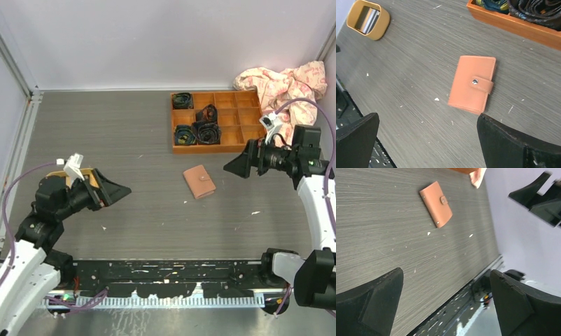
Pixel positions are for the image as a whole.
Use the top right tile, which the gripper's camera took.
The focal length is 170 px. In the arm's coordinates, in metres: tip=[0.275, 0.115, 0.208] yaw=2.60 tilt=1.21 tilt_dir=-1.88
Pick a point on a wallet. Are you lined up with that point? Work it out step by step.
Wallet: at (468, 87)
Where the gripper would land, going straight down: (484, 130)
Offset right in the picture: about -0.018 m
Offset up in the picture: about 0.080 m
Picture right, in the arm's axes = (cos(yaw), sin(yaw)) = (cos(2.60), sin(2.60)) = (-0.857, 0.516)
Picture up, in the arm's axes = (-sin(yaw), cos(yaw)) = (-0.516, -0.857)
Move = offset right * picture right + offset up * picture up = -0.018 * (-0.857, 0.516) + 0.080 * (-0.516, -0.857) = (-0.026, -0.078) m
Target = tip + move = (0.275, 0.115) + (-0.026, -0.078) = (0.249, 0.037) m
Length of the move = sqrt((-0.026)^2 + (-0.078)^2) = 0.082 m
Lined up (within 0.02 m)? 0.082 >= 0.02, so no
